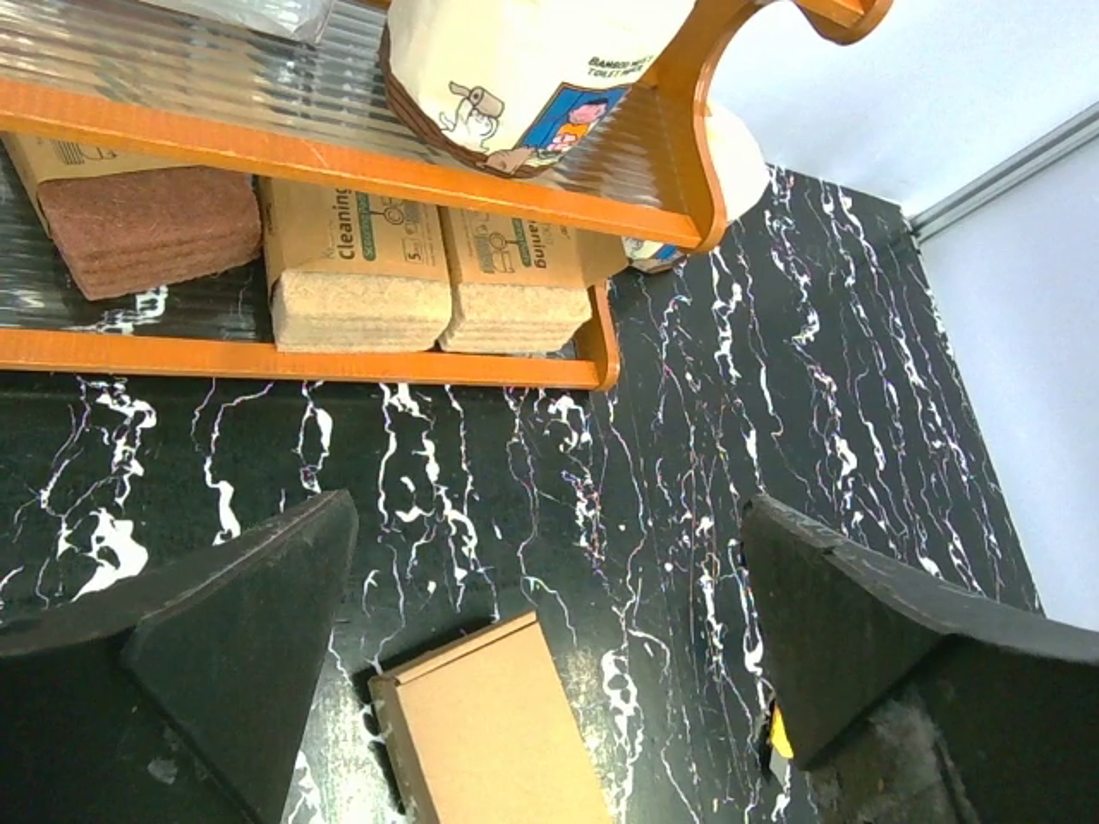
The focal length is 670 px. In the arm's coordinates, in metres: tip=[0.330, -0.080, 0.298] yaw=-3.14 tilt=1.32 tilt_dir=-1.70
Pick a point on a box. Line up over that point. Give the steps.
Box: at (478, 725)
Going straight down, the gripper lands at: (313, 632)
Offset right in the picture ≈ 0.084 m
Offset up in the picture ≈ -0.047 m
Picture right, in the arm's axes = (cos(yaw), sin(yaw)) = (cos(-3.14), sin(-3.14)) = (-1.000, -0.002)
Picture up, in the arm's axes = (-sin(yaw), cos(yaw)) = (0.002, -1.000)
Move = offset right · picture right + offset up · picture up = 0.084 · (-1.000, -0.002) + (-0.047) · (0.002, -1.000) = (-0.084, 0.047) m
New position = tip + move = (0.330, -0.080) + (-0.084, 0.047) = (0.246, -0.033) m
Length of the move = √((-0.084)² + 0.047²) = 0.096 m
Already lined up (within 0.02 m)? 0.096 ≥ 0.02, so no
